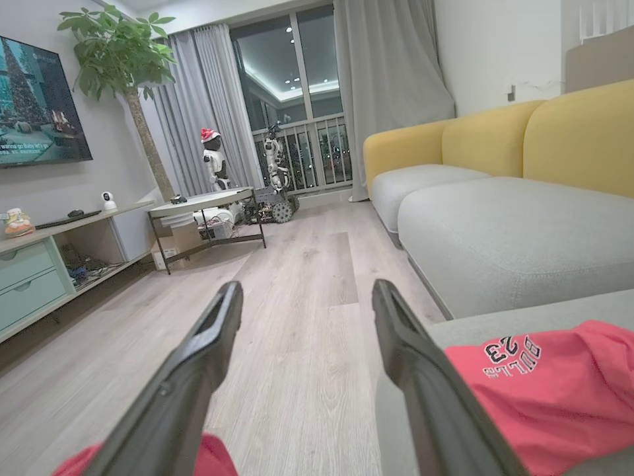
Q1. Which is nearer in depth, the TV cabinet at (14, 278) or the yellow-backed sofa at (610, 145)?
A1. yellow-backed sofa

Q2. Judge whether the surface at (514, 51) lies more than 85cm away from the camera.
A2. Yes.

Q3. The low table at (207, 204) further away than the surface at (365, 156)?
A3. No.

